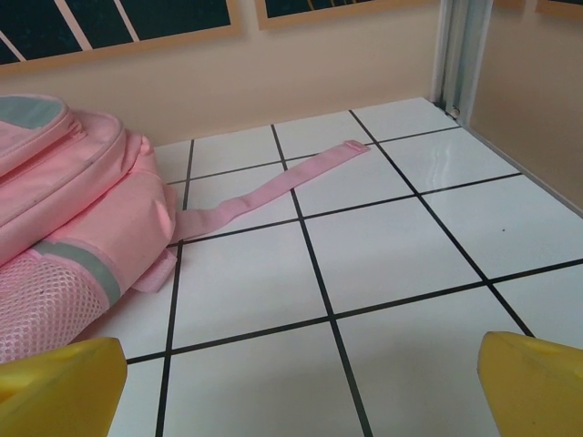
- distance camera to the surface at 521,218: 26 centimeters
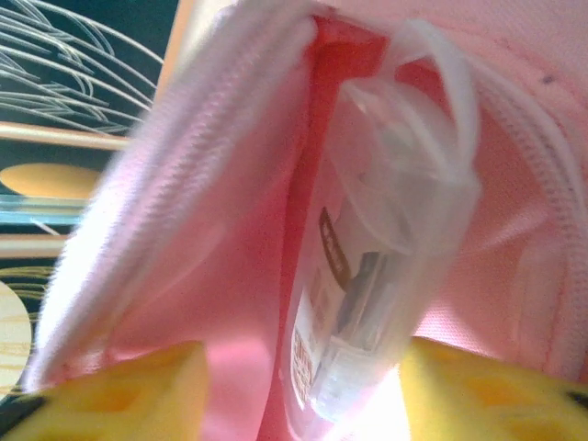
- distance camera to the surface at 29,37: 36 centimeters
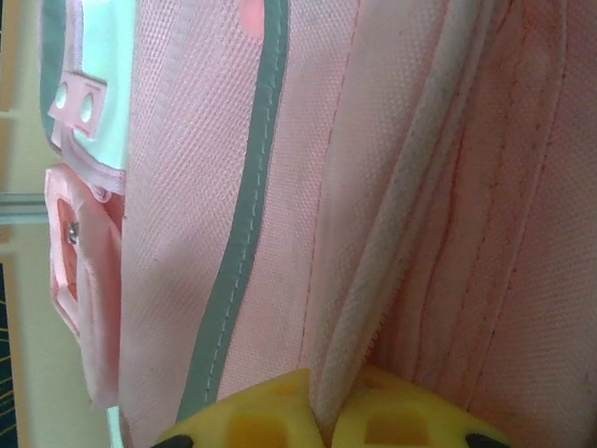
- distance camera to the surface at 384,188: 7 centimeters
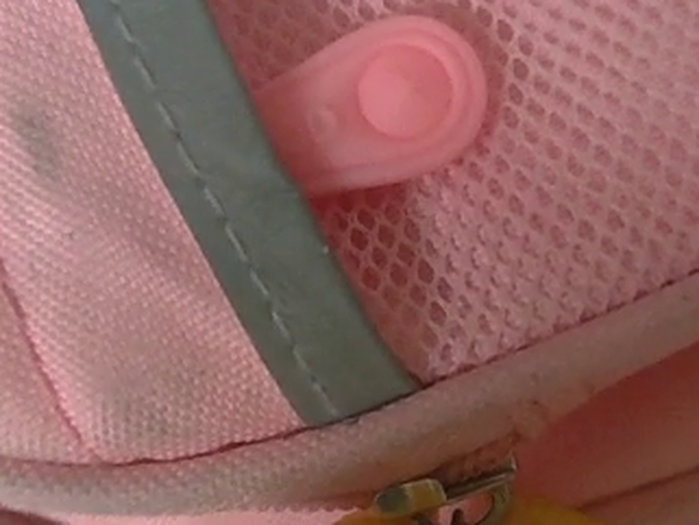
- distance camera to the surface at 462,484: 8 centimeters
